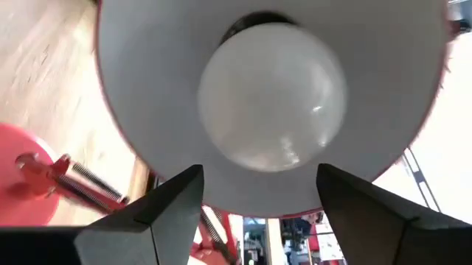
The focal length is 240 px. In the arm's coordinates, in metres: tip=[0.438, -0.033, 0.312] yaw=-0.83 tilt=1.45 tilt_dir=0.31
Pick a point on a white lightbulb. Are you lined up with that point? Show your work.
White lightbulb: pixel (273, 96)
Where the gripper would land, going straight down: (262, 173)
Error right in the picture: about -0.027 m (measured parallel to the ground, though from here the point appears right of the landing spot)
Error up in the picture: about 0.019 m
Picture right, in the arm's axes = (cos(yaw), sin(yaw)) = (cos(-0.83), sin(-0.83)) = (0.675, -0.738)
Picture up, in the arm's axes = (-sin(yaw), cos(yaw)) = (0.738, 0.675)
Move = error right * picture right + error up * picture up = -0.027 * (0.675, -0.738) + 0.019 * (0.738, 0.675) = (-0.004, 0.033) m
Target = tip + move = (0.438, -0.033) + (-0.004, 0.033) = (0.434, 0.000) m
Length of the move = sqrt((-0.004)^2 + 0.033^2) = 0.033 m
Lined up (within 0.02 m)? 0.033 >= 0.02, so no
